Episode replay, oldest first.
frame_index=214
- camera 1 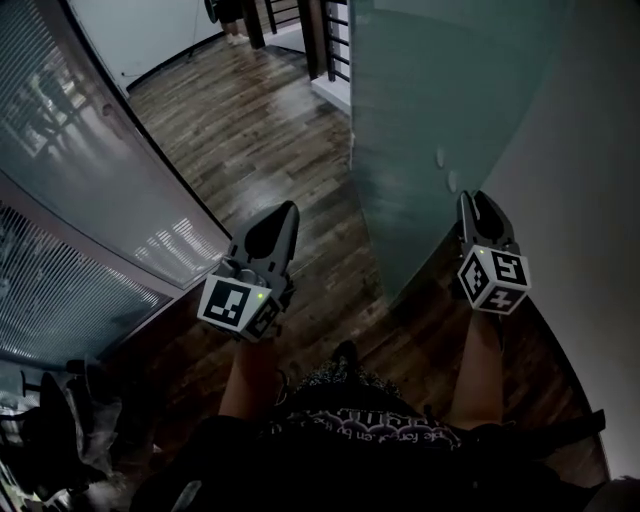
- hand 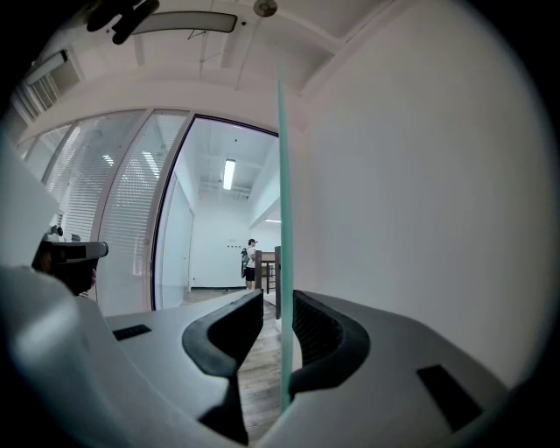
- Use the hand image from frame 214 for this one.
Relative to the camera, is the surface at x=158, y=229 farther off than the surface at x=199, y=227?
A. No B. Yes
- A
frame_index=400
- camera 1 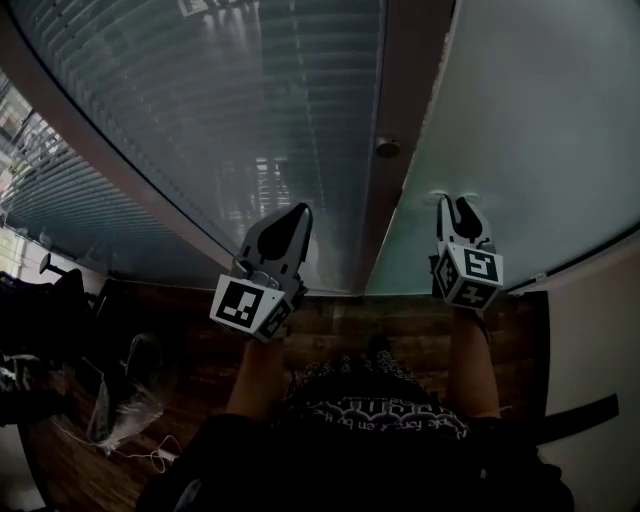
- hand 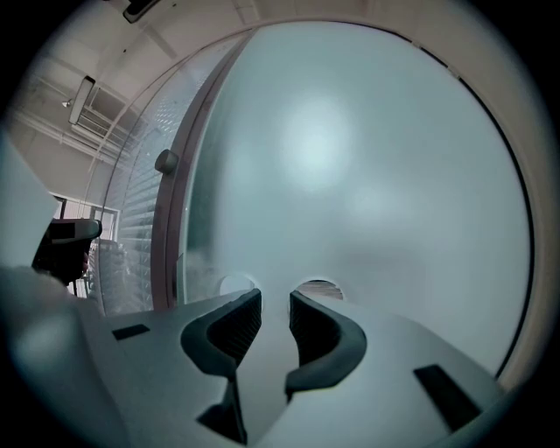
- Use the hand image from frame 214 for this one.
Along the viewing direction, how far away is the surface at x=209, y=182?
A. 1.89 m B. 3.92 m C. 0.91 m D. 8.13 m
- B
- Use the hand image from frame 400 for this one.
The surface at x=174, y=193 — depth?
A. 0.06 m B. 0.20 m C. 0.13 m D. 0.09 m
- C
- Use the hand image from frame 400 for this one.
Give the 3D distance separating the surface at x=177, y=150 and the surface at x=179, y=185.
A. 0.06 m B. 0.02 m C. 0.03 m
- A
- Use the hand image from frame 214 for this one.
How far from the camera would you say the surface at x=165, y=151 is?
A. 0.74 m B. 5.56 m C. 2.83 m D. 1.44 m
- A
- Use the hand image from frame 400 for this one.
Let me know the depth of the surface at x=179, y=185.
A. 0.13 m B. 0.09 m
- A
